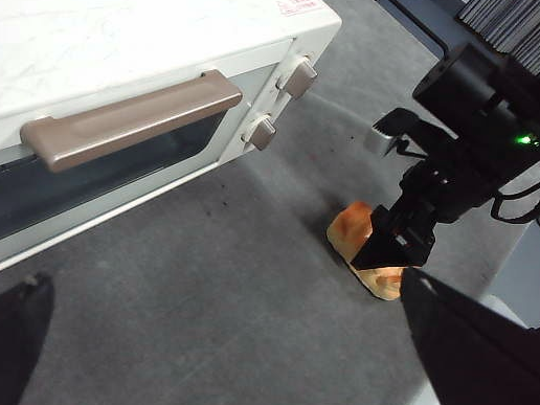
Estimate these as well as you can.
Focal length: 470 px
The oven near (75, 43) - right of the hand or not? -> no
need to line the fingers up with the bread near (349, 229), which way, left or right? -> right
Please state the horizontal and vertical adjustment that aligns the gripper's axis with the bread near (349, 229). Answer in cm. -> right by 12.5 cm; down by 16.3 cm
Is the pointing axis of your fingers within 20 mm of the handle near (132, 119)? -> no
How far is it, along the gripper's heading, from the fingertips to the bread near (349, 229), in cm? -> 34.0 cm
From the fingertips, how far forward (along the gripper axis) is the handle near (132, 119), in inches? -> 5.7 in
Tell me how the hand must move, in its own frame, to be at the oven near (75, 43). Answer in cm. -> left by 8.3 cm; up by 4.5 cm; forward by 15.7 cm
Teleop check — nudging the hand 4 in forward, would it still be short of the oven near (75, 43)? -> yes
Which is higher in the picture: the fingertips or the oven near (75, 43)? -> the oven near (75, 43)
